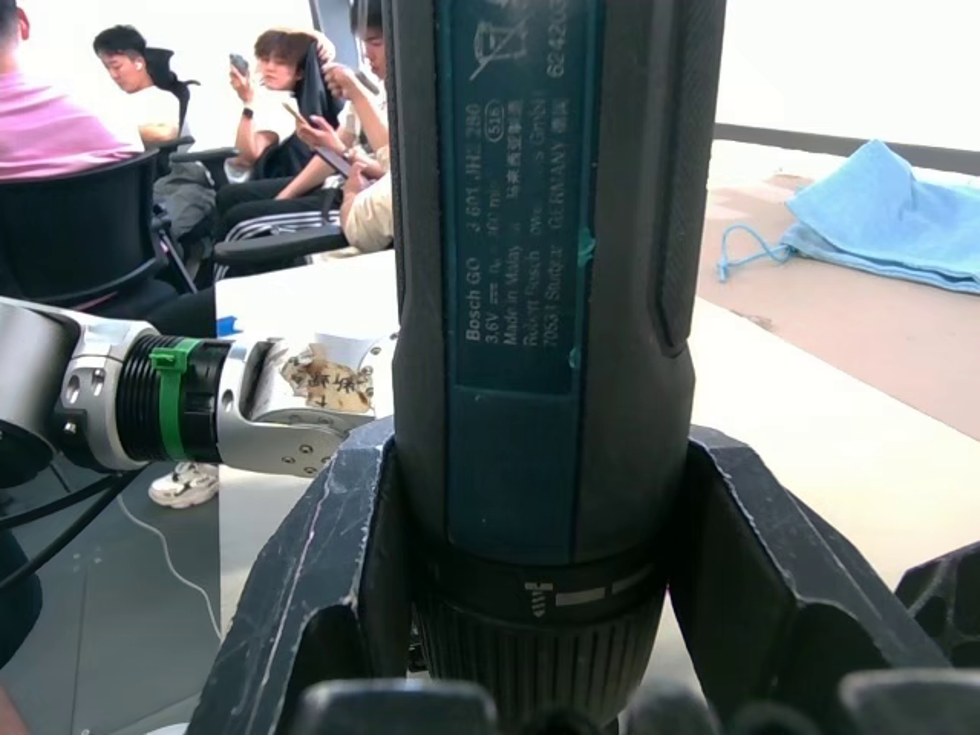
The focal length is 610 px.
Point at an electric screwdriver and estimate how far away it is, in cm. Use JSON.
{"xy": [553, 123], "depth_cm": 5.6}
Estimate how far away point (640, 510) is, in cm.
6.9
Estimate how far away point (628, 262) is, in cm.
5.9
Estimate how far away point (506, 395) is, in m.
0.063
